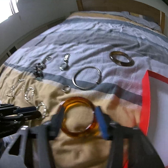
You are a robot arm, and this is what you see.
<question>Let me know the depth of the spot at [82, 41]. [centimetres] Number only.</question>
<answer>31.8</answer>
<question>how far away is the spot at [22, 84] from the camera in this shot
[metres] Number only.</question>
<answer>0.214</answer>
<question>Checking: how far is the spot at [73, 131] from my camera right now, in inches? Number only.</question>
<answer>4.5</answer>
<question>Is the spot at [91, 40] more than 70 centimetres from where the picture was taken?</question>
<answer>no</answer>
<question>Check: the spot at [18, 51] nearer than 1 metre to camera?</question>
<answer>yes</answer>
